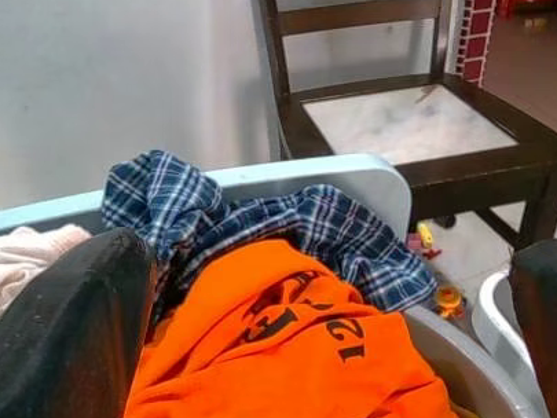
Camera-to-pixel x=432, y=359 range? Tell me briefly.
That's 35.5 cm.
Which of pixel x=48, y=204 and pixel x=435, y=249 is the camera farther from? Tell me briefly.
Pixel x=435, y=249, it's more distant.
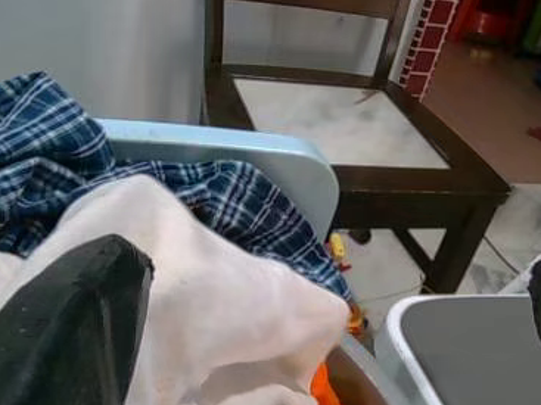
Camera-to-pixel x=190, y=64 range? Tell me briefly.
That's 111.5 cm.
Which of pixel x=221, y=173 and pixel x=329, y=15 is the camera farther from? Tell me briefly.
Pixel x=329, y=15, it's more distant.
